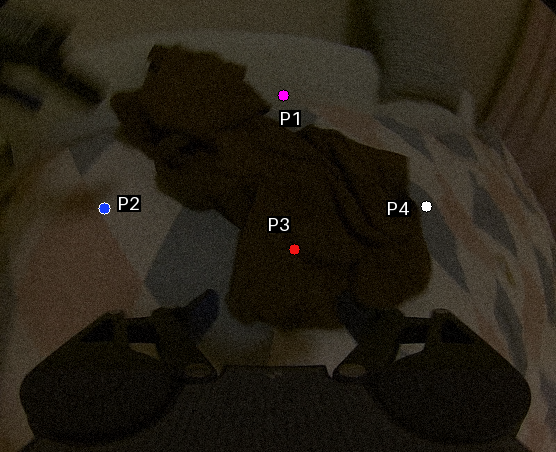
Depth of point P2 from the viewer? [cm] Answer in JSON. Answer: {"estimate_cm": 20.7}
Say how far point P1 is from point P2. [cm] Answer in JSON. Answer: {"estimate_cm": 36.0}
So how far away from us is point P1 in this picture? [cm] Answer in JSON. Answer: {"estimate_cm": 42.1}
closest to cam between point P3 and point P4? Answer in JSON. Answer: {"estimate": "point P3"}
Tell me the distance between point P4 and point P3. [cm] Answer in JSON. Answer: {"estimate_cm": 21.1}
